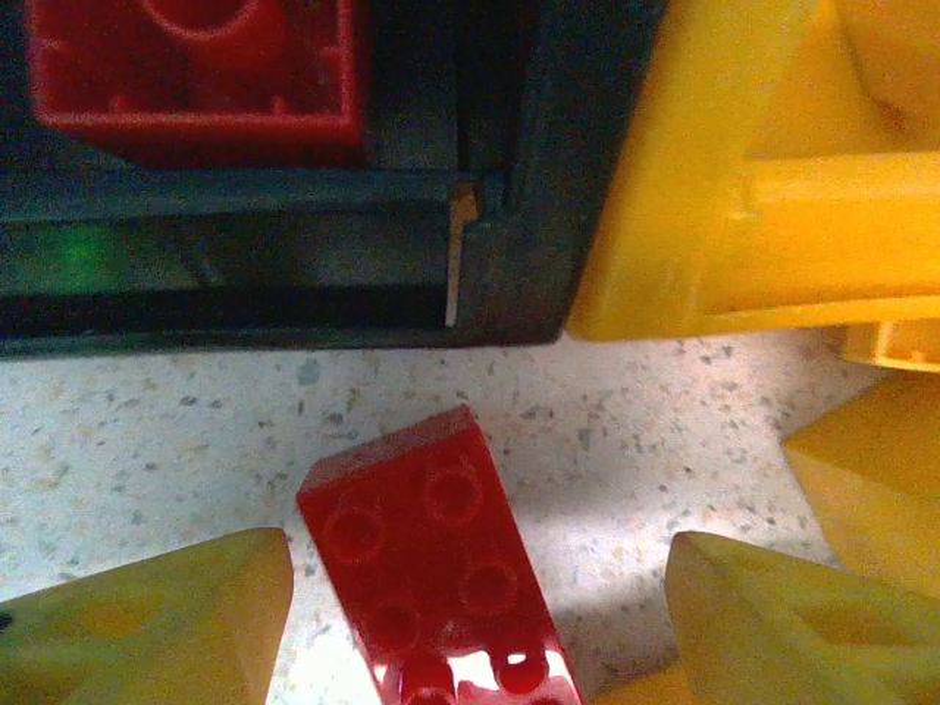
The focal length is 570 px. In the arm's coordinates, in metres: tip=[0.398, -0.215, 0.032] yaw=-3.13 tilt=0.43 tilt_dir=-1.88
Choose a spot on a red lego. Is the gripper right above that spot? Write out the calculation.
Red lego: pixel (434, 564)
Where the gripper would land: (477, 561)
Error right in the image ≈ -0.007 m
Error up in the image ≈ 0.002 m
Image right, in the arm's axes = (cos(yaw), sin(yaw)) = (cos(-3.13), sin(-3.13)) = (-1.000, -0.012)
Image up, in the arm's axes = (-sin(yaw), cos(yaw)) = (0.012, -1.000)
Move = error right * image right + error up * image up = -0.007 * (-1.000, -0.012) + 0.002 * (0.012, -1.000) = (0.007, -0.002) m
Target = tip + move = (0.398, -0.215) + (0.007, -0.002) = (0.405, -0.217) m
Distance to move = sqrt(0.007^2 + (-0.002)^2) = 0.007 m
Lined up (within 0.02 m)? 0.007 < 0.02, so yes
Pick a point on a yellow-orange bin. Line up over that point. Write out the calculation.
Yellow-orange bin: pixel (764, 193)
Where the gripper would land: (477, 561)
Error right in the image ≈ 0.028 m
Error up in the image ≈ 0.054 m
Image right, in the arm's axes = (cos(yaw), sin(yaw)) = (cos(-3.13), sin(-3.13)) = (-1.000, -0.012)
Image up, in the arm's axes = (-sin(yaw), cos(yaw)) = (0.012, -1.000)
Move = error right * image right + error up * image up = 0.028 * (-1.000, -0.012) + 0.054 * (0.012, -1.000) = (-0.027, -0.054) m
Target = tip + move = (0.398, -0.215) + (-0.027, -0.054) = (0.371, -0.269) m
Distance to move = sqrt((-0.027)^2 + (-0.054)^2) = 0.060 m
Lined up before the move (within 0.02 m)? 0.060 >= 0.02, so no
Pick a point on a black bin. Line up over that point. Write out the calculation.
Black bin: pixel (265, 278)
Where the gripper would land: (477, 561)
Error right in the image ≈ -0.027 m
Error up in the image ≈ 0.044 m
Image right, in the arm's axes = (cos(yaw), sin(yaw)) = (cos(-3.13), sin(-3.13)) = (-1.000, -0.012)
Image up, in the arm's axes = (-sin(yaw), cos(yaw)) = (0.012, -1.000)
Move = error right * image right + error up * image up = -0.027 * (-1.000, -0.012) + 0.044 * (0.012, -1.000) = (0.028, -0.044) m
Target = tip + move = (0.398, -0.215) + (0.028, -0.044) = (0.426, -0.259) m
Distance to move = sqrt(0.028^2 + (-0.044)^2) = 0.052 m
Lined up before the move (within 0.02 m)? 0.052 >= 0.02, so no
